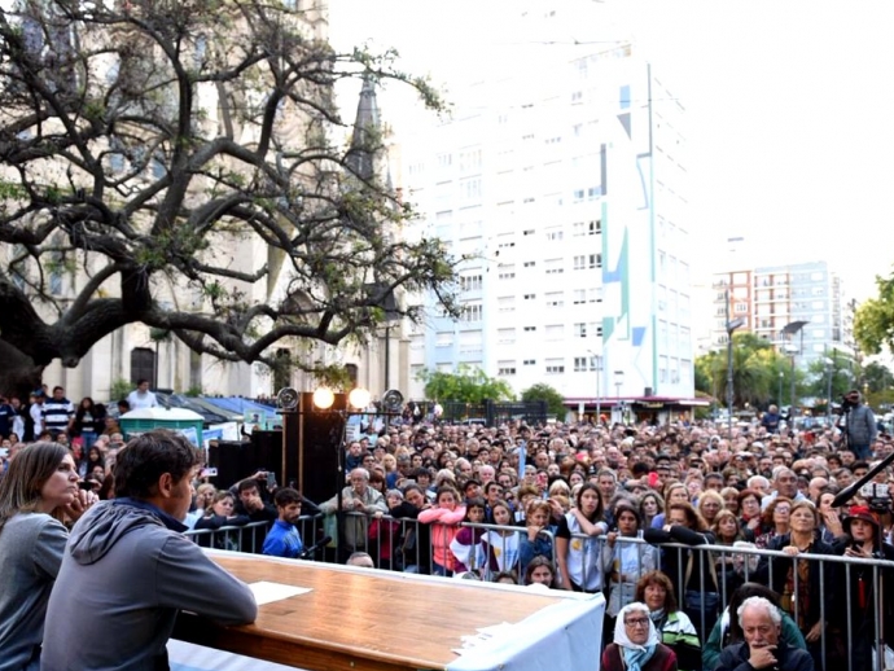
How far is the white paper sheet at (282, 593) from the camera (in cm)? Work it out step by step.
Opposite edges: (254, 599), (309, 588)
Real size ≈ 22.7 cm
Size in the image = √((309 − 254)² + (599 − 588)²) = 56 px
Focal length ≈ 830 px
Depth = focal length × real size / size in the image = 830 × 22.7 / 56 = 336.4 cm
